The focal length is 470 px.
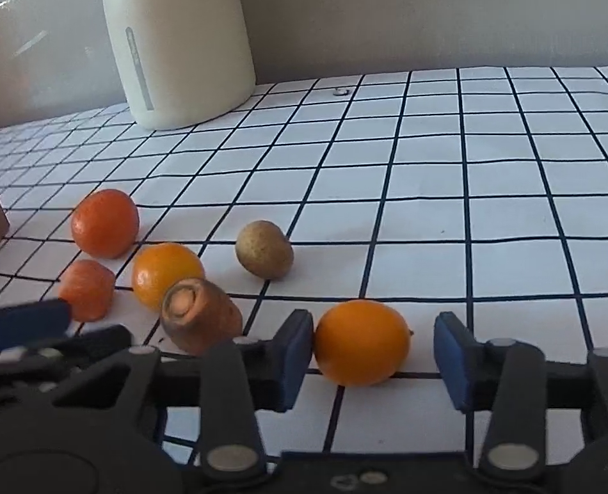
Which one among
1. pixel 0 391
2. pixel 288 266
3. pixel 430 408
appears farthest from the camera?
pixel 288 266

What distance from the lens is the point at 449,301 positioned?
0.198 metres

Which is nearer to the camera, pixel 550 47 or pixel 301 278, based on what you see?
pixel 301 278

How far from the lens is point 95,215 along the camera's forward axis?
0.261 meters

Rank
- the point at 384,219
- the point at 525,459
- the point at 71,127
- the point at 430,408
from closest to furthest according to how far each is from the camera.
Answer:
the point at 525,459, the point at 430,408, the point at 384,219, the point at 71,127

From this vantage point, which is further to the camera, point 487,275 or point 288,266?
point 288,266

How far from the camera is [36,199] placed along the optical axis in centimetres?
38.2

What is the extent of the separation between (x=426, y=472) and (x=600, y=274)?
0.177 meters

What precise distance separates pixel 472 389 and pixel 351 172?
8.97 inches

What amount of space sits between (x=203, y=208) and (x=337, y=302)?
0.133 metres

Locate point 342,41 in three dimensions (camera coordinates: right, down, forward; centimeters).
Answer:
(3.6, -21.7, 47.3)

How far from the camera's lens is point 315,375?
183 millimetres

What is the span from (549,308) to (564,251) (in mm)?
41

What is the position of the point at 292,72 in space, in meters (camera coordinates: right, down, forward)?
(-0.017, -0.193, 0.508)

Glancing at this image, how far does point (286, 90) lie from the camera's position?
469 mm

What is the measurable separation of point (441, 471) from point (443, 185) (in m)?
0.235

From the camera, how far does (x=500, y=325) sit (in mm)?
181

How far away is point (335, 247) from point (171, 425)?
4.85 inches

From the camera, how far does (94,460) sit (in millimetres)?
57

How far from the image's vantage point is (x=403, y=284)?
0.699ft

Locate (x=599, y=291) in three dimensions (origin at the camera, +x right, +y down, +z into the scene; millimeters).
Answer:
(127, 22, 178)

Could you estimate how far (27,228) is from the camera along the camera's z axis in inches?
13.35
